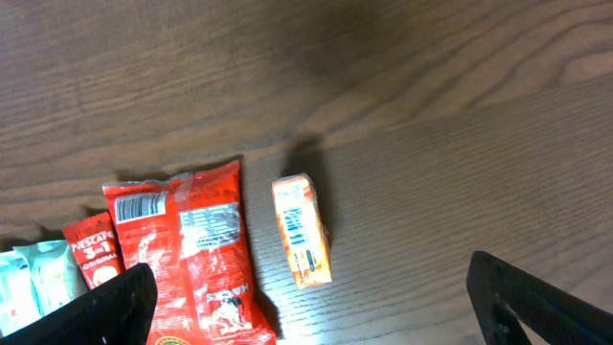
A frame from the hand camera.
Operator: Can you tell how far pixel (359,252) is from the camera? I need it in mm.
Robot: 257
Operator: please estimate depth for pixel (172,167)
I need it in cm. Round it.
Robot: 26
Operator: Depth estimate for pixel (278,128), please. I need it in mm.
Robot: 258
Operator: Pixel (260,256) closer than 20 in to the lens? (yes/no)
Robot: Yes.
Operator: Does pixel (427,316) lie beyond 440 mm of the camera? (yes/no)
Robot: No.
